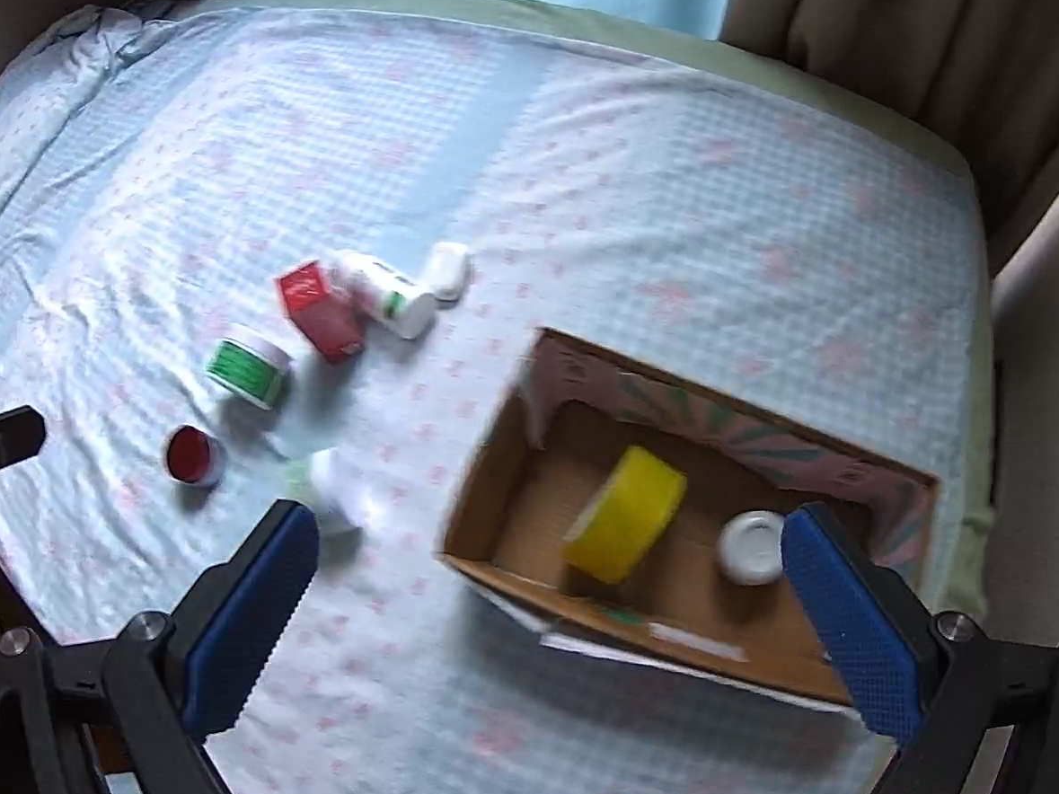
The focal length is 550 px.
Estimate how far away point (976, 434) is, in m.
0.402
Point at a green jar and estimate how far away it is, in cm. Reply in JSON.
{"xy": [246, 368], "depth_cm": 40.5}
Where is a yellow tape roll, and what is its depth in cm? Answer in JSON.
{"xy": [626, 528], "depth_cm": 31.7}
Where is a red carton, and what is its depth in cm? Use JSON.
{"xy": [321, 313], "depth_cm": 39.6}
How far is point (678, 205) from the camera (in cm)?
50.2
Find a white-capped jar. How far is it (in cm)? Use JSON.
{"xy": [752, 546], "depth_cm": 33.9}
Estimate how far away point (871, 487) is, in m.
0.336
